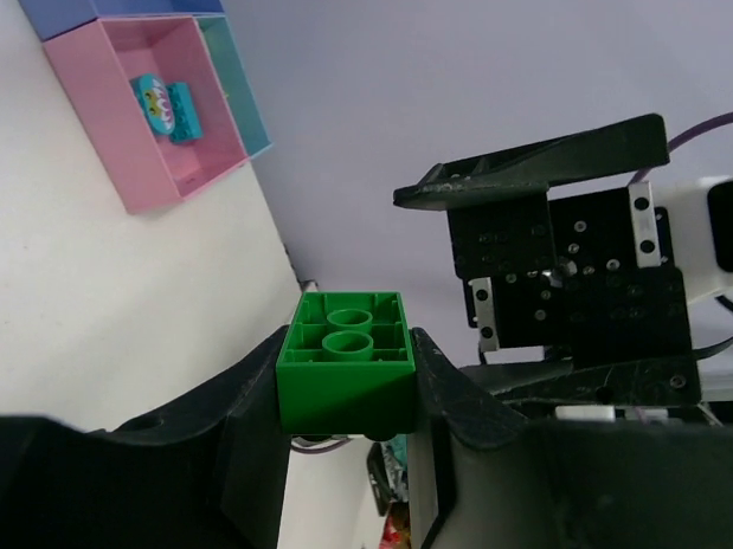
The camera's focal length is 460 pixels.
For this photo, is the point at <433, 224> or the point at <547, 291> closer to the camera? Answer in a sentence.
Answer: Of the point at <433, 224> and the point at <547, 291>, the one in front from the camera's view is the point at <547, 291>.
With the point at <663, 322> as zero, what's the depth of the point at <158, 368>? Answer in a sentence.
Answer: Compared with the point at <663, 322>, the point at <158, 368> is farther from the lens by 277 millimeters.
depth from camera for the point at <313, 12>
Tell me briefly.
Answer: The point at <313, 12> sits 652 millimeters from the camera.
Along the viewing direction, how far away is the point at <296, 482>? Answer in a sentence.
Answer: Measured from the camera, the point at <296, 482> is 710 millimeters away.
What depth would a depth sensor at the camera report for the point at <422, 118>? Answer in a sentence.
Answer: The photo places the point at <422, 118> at a depth of 694 millimeters.
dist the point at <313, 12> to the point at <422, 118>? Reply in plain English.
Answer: Straight-line distance, the point at <313, 12> to the point at <422, 118>: 213 millimeters.
